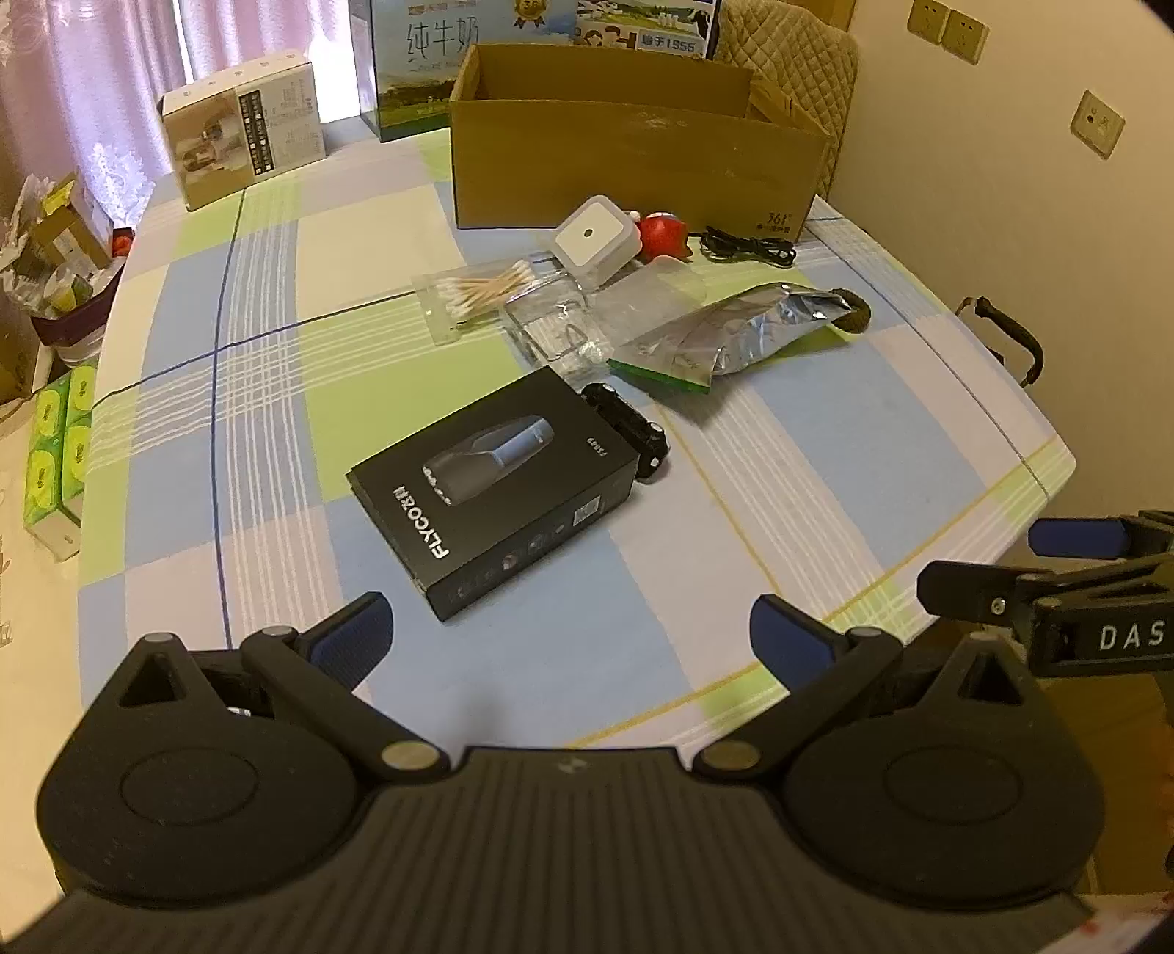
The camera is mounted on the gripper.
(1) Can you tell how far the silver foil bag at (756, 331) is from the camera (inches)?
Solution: Estimated at 13 in.
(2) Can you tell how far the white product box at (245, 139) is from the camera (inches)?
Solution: Estimated at 18 in.
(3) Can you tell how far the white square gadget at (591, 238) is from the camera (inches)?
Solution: Estimated at 16 in.
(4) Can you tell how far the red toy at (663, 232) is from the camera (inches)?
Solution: Estimated at 16 in.
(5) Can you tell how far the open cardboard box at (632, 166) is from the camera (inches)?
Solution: Estimated at 16 in.
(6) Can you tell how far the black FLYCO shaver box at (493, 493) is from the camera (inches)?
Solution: Estimated at 10 in.
